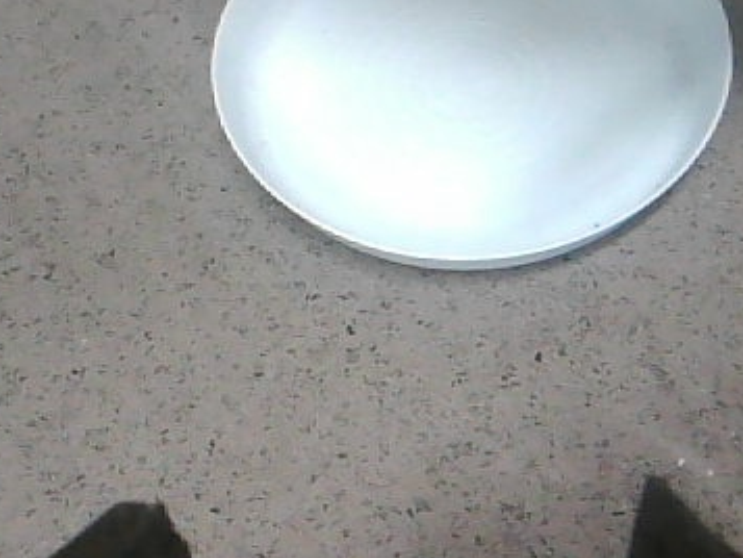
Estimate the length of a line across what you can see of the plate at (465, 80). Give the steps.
True size ≈ 18.0 cm
Opposite edges: (213, 80), (729, 80)
Size in the image = 729 − 213 = 516 px
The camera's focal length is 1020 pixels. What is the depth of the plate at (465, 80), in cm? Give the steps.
Distance from the camera = focal length × true size / size in the image = 1020 × 18.0 / 516 = 35.6 cm
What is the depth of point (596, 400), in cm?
31.7
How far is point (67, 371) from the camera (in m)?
0.333
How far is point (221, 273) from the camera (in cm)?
34.7
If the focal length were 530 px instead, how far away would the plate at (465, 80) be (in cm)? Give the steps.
Distance from the camera = focal length × true size / size in the image = 530 × 18.0 / 516 = 18.5 cm
